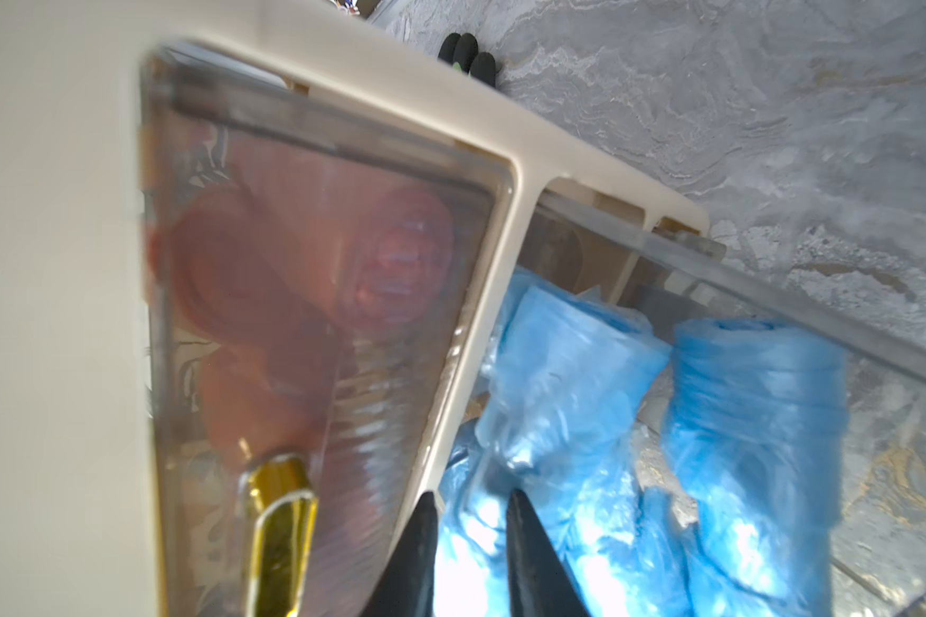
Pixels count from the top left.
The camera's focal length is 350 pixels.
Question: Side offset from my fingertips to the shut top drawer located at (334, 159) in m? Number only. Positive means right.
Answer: -0.024

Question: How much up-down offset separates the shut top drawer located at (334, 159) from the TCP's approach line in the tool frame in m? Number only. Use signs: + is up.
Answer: 0.082

